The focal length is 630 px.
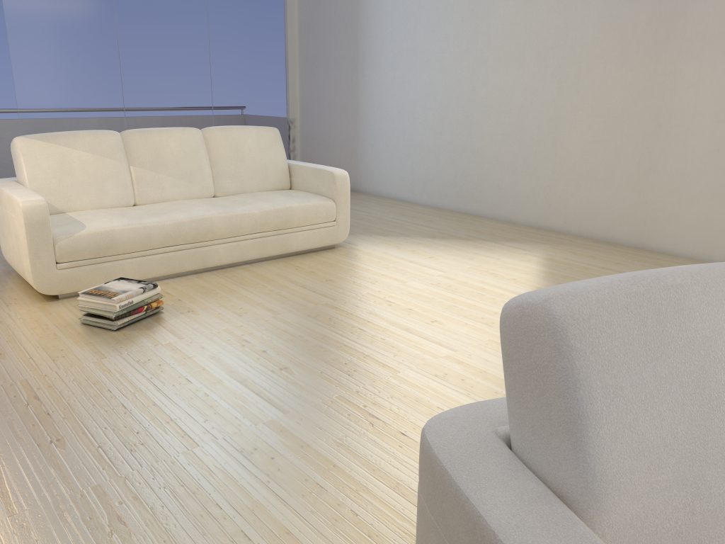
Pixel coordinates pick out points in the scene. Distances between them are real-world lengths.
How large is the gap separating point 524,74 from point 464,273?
2.16m

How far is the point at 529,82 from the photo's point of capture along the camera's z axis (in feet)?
17.0

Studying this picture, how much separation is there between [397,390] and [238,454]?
0.70 m

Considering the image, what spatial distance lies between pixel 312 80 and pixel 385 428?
603cm

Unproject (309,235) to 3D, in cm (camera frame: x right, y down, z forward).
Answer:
(-38, -26, 442)

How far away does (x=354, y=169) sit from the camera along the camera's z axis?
7151 mm

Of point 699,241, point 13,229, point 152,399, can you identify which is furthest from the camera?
point 699,241

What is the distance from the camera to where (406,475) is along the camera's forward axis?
191 centimetres

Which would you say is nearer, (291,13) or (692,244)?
(692,244)

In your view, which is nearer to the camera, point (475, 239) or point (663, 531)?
point (663, 531)

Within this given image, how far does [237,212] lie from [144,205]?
25.8 inches

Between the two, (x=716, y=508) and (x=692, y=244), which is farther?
(x=692, y=244)

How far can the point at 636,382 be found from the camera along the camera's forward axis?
35.2 inches

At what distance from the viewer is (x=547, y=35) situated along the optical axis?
4.99 m

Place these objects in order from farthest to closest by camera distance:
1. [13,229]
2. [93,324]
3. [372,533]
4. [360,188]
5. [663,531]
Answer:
[360,188] > [13,229] > [93,324] > [372,533] > [663,531]

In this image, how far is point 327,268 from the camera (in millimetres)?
4096

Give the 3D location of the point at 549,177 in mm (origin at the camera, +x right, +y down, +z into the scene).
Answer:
(1547, -784, 5207)

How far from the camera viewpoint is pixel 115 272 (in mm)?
3597

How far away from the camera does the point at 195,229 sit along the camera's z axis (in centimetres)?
384

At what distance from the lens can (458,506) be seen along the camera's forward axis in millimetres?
912

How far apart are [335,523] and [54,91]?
5.74 meters

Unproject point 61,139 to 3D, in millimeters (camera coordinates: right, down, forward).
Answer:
(-1857, -820, 3880)

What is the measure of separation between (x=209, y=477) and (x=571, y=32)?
14.3 feet
